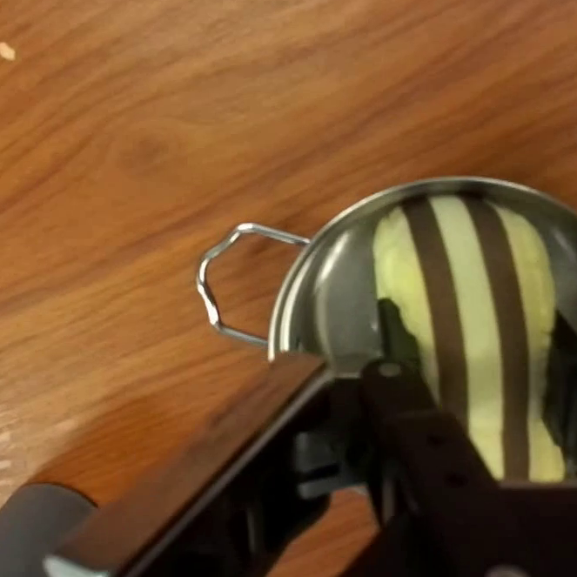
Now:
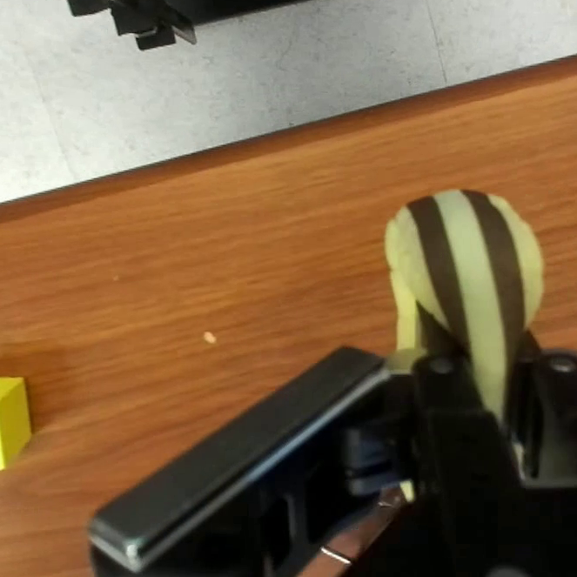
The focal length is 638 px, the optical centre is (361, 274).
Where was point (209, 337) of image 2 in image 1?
[5, 50]
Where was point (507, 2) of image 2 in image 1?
out of view
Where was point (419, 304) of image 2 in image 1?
moved
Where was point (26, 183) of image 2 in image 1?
hidden
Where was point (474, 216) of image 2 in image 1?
moved
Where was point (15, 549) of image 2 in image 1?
out of view
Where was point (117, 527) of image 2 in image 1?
on the gripper
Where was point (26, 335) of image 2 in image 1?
out of view
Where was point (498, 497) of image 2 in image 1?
on the gripper
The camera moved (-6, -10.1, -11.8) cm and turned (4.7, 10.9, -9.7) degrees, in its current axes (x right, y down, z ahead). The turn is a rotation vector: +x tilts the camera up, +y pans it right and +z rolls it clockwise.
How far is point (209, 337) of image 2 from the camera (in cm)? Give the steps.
Match in image 1: (5, 50)
Lens distortion: small
Corrected for the turn = (5, 50) rotated by (-4.7, -10.9, 9.7) degrees = (-114, 10)
Parallax in y = 10 - 337 = -327 px
Pixels from centre = 10 - 274 = -264 px
Depth = (focal length * move down - pixels from centre * move ahead) / parallax = (638 * (-10.1) - (-264) * (-11.8)) / (-327) = (-6443.8 - 3115.2) / (-327) = -9559 / (-327) = 29.2 cm
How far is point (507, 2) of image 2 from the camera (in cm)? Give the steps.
Match in image 1: out of view, so can't triangulate
Depth ≈ 97.7 cm
